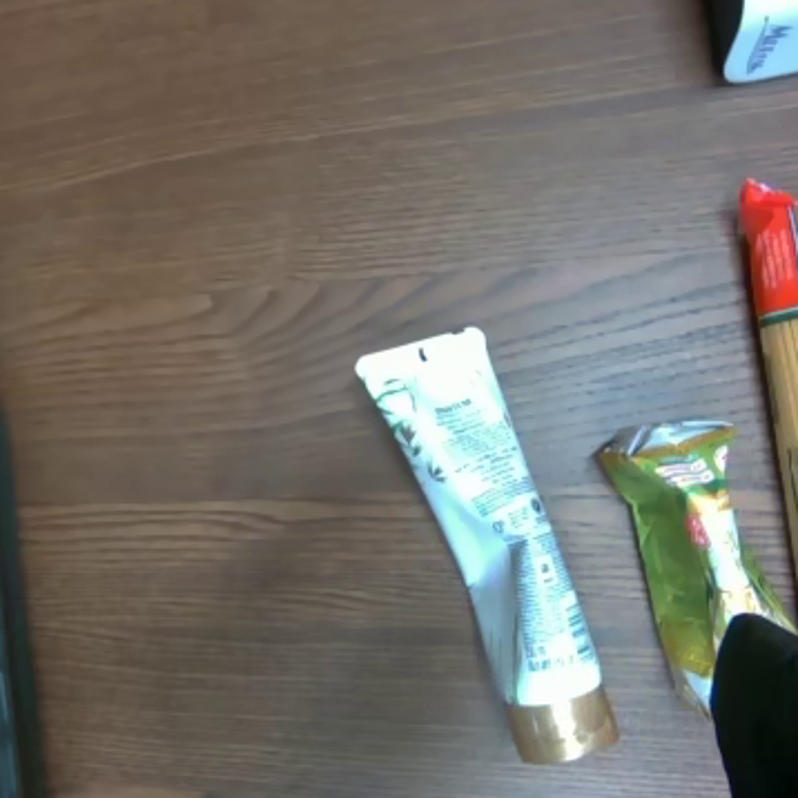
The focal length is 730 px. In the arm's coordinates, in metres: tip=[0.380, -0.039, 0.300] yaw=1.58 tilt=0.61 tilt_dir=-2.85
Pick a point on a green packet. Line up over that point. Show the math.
Green packet: at (694, 562)
Where the gripper would land: (426, 531)
Error right in the picture ≈ 0.121 m
Error up in the picture ≈ -0.009 m
Picture right, in the arm's axes = (cos(yaw), sin(yaw)) = (cos(1.58), sin(1.58)) = (-0.009, 1.000)
Picture up, in the arm's axes = (-sin(yaw), cos(yaw)) = (-1.000, -0.009)
Move = error right × picture right + error up × picture up = 0.121 × (-0.009, 1.000) + (-0.009) × (-1.000, -0.009) = (0.008, 0.121) m
New position = tip + move = (0.380, -0.039) + (0.008, 0.121) = (0.388, 0.082) m
Distance to move = √(0.008² + 0.121²) = 0.121 m
Lined up before the move (within 0.02 m)? 0.121 ≥ 0.02, so no
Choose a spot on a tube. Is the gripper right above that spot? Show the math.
Tube: at (484, 520)
Where the gripper would land: (426, 531)
Error right in the picture ≈ 0.029 m
Error up in the picture ≈ 0.008 m
Picture right, in the arm's axes = (cos(yaw), sin(yaw)) = (cos(1.58), sin(1.58)) = (-0.009, 1.000)
Picture up, in the arm's axes = (-sin(yaw), cos(yaw)) = (-1.000, -0.009)
Move = error right × picture right + error up × picture up = 0.029 × (-0.009, 1.000) + 0.008 × (-1.000, -0.009) = (-0.008, 0.029) m
New position = tip + move = (0.380, -0.039) + (-0.008, 0.029) = (0.372, -0.010) m
Distance to move = √((-0.008)² + 0.029²) = 0.030 m
Lined up (within 0.02 m)? 0.030 ≥ 0.02, so no
